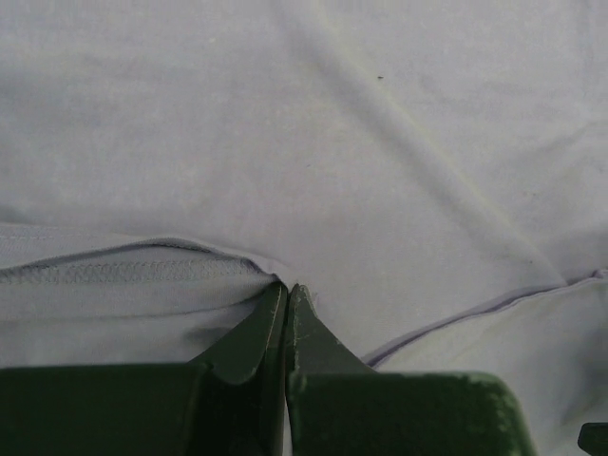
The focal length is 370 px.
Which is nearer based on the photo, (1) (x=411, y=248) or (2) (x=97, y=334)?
(2) (x=97, y=334)

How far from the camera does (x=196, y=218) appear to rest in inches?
5.94

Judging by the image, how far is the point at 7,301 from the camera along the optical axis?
12.2cm

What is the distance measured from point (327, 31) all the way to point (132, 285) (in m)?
0.15

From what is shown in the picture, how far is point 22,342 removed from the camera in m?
0.13

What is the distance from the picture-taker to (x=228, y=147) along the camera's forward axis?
0.520ft

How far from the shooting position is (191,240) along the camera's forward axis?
142 mm

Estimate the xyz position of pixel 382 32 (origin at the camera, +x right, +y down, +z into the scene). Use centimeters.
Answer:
(3.9, -10.7, 19.8)

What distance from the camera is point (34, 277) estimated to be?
0.411ft

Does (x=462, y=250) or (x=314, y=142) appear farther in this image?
(x=462, y=250)

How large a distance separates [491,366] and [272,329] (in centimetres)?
16.7

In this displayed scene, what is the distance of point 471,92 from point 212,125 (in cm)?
15.5

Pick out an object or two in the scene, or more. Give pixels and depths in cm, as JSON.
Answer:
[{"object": "stitched hem", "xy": [123, 272], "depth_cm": 13.6}]

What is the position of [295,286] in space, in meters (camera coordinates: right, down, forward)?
(-0.006, 0.021, 0.144)

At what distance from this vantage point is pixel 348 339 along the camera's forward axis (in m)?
0.17

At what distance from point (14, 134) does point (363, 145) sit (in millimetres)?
142

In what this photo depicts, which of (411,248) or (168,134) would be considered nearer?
(168,134)

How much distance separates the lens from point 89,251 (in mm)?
129
